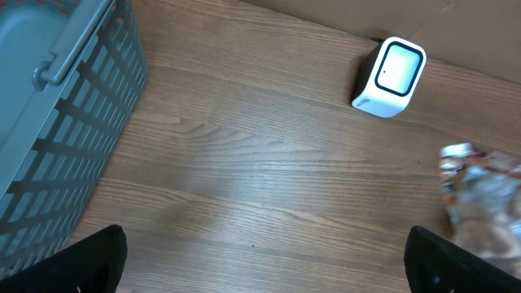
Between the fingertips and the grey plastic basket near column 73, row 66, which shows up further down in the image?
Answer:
In the image, the fingertips appear further down.
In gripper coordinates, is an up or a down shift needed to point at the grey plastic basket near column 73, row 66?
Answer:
Move the gripper up.
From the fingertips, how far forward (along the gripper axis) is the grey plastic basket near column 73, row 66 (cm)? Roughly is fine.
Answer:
About 13 cm along the axis.
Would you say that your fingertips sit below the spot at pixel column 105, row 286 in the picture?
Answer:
No.
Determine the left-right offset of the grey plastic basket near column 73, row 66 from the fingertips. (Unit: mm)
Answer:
Approximately 137 mm to the left.
